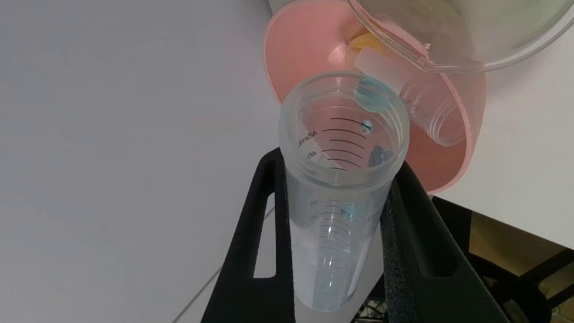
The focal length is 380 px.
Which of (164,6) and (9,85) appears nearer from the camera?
(9,85)

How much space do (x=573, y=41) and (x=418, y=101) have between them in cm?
8.7

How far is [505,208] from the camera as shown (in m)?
0.330

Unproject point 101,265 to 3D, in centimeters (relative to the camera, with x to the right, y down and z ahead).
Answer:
(-14.4, 8.1, 29.7)

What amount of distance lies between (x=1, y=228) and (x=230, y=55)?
204 millimetres

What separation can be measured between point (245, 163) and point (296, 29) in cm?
16.2

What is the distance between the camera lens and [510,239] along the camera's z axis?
4.250 ft

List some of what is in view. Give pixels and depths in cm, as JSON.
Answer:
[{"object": "yellow-pigment test tube", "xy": [417, 97], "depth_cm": 22.2}, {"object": "blue-pigment test tube", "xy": [333, 217], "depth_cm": 10.9}]

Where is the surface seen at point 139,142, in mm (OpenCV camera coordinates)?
(-111, -14, 289)

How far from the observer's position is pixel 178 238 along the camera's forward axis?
1.135 ft

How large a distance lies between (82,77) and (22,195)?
0.083 meters

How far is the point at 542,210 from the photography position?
0.986 feet

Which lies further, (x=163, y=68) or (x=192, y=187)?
(x=192, y=187)

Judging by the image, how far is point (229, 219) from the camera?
1.271ft

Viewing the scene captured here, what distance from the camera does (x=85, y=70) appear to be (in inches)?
9.71

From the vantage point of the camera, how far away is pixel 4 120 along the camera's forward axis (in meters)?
0.224

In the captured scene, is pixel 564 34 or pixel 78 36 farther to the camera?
pixel 78 36

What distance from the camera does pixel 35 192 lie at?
0.809 ft
